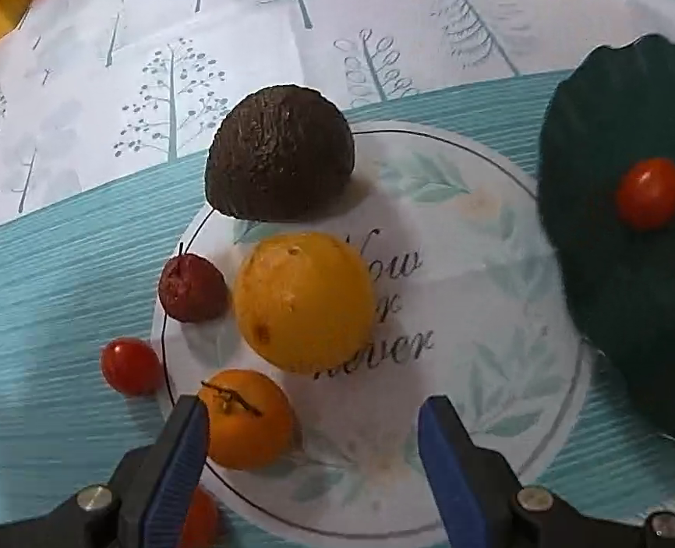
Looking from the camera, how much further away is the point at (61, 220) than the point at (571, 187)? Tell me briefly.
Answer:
Just about 78 millimeters.
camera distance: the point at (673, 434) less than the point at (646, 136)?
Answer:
yes
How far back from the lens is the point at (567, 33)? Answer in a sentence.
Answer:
I'd say 250 millimeters.
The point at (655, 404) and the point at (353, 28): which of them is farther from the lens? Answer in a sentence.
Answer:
That would be the point at (353, 28).
